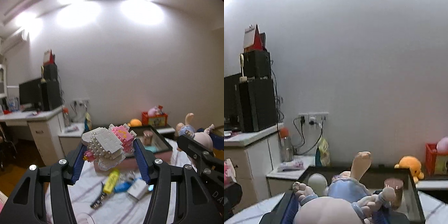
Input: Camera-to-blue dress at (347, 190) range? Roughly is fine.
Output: Looks like 0.1 m.
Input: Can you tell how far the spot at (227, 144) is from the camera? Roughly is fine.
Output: The depth is 1.1 m.
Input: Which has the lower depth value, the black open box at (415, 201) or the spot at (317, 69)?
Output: The black open box at (415, 201) is in front.
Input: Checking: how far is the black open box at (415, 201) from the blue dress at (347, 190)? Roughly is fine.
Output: I get 0.3 m.
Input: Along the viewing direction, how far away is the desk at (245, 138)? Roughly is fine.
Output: The desk at (245, 138) sits about 1.1 m away.
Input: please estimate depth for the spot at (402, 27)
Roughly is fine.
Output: The spot at (402, 27) sits about 1.3 m away.
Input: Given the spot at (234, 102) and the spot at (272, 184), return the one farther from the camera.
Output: The spot at (234, 102), by depth.
